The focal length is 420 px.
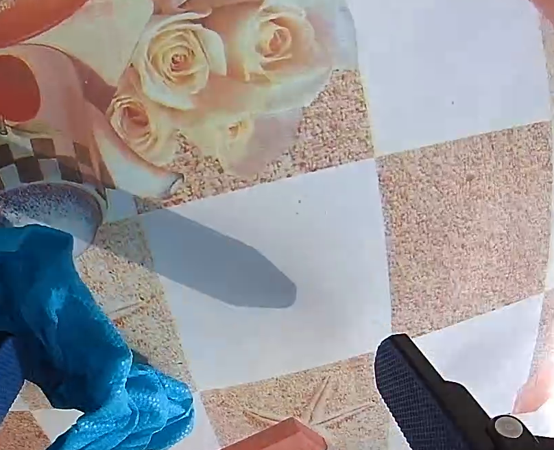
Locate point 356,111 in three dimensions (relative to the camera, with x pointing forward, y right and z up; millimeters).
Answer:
(101, 20, 28)

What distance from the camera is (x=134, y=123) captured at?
3.73 inches

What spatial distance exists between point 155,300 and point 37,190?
0.044 m

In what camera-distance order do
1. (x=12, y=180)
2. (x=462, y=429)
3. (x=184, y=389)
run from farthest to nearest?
(x=184, y=389), (x=12, y=180), (x=462, y=429)

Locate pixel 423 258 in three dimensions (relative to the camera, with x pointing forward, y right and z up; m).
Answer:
(0.120, 0.043, -0.010)

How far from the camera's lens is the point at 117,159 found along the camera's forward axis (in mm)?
97

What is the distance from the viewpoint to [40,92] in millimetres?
88

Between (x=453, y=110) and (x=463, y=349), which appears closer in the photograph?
(x=453, y=110)

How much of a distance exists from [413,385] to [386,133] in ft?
0.202

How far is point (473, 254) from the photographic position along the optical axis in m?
0.122

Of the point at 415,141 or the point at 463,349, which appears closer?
the point at 415,141

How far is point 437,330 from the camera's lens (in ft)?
0.429

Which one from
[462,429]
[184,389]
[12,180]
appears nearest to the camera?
[462,429]

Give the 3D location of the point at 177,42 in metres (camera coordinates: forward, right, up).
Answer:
(0.089, -0.022, 0.042)

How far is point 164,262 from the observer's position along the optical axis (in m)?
0.109

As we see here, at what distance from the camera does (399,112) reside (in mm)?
103

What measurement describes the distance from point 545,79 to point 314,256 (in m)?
0.090

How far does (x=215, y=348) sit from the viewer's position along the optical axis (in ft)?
0.397

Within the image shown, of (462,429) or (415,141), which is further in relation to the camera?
(415,141)

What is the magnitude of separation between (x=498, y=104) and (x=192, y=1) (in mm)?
87

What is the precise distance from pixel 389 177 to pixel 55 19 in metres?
0.093

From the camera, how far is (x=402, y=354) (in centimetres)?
9.8
